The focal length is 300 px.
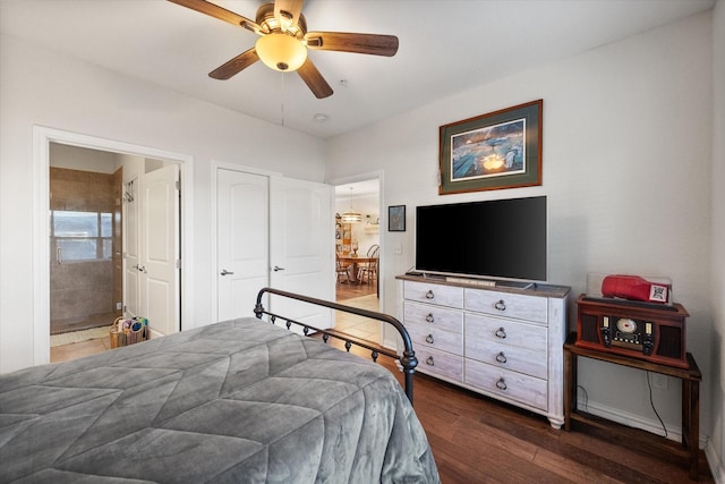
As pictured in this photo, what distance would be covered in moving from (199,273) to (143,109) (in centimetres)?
156

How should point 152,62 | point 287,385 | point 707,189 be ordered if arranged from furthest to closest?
1. point 152,62
2. point 707,189
3. point 287,385

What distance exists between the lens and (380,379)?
123cm

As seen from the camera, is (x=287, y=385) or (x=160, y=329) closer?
(x=287, y=385)

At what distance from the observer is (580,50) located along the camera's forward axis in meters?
2.16

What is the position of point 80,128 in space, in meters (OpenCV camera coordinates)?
(-2.17, -0.87, 2.30)

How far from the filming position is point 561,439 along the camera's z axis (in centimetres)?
189

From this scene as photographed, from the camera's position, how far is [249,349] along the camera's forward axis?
148 cm

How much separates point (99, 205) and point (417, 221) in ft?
15.3

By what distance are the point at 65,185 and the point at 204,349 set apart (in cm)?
440

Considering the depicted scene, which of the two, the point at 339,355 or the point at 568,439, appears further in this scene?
the point at 568,439

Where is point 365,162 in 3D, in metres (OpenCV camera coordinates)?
(0.03, -0.97, 3.66)

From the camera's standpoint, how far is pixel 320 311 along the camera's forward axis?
155 inches

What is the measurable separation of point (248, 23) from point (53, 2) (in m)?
1.26

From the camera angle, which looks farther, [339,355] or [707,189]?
[707,189]

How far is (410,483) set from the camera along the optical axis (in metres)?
1.14

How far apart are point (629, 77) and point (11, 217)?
170 inches

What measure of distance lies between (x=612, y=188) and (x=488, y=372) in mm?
1580

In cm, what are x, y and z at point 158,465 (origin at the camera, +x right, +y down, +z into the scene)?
(-51, 55, 74)

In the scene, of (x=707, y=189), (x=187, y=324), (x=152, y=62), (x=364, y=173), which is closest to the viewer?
(x=707, y=189)

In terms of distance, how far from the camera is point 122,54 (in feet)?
7.35

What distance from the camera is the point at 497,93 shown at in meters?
2.59

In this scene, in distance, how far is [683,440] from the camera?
178 cm
